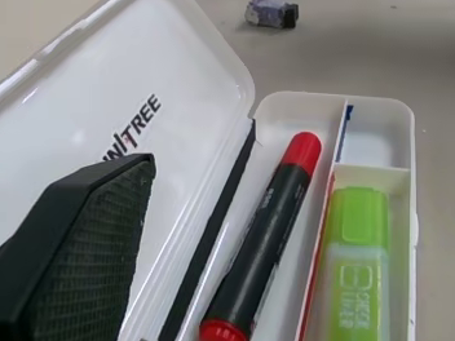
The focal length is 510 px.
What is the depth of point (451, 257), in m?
0.22
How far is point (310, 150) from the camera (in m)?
0.26
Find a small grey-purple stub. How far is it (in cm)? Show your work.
Pixel: (273, 14)
Opposite edges: (246, 10), (297, 17)
Size in pixels = sqrt((297 - 246)^2 + (17 - 10)^2) = 51 px
Real size: about 3.9 cm
Depth = focal length * real size / size in pixels = 510 * 3.9 / 51 = 39.0 cm
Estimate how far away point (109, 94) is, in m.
0.19
